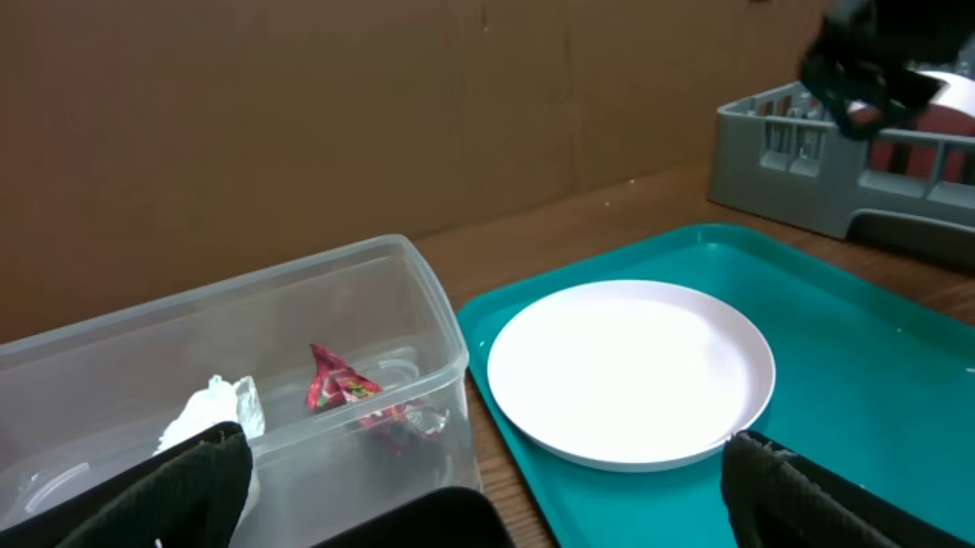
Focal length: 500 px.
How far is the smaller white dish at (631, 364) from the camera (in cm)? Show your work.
Real size ≈ 18.1 cm
Edge pixels: (488, 375), (774, 375)
Size in the image = 774 - 488 = 286 px
Distance = focal length × real size / size in the image = 500 × 18.1 / 286 = 31.6 cm
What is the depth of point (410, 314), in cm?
39.1
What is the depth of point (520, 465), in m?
0.28
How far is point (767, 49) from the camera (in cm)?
66.4
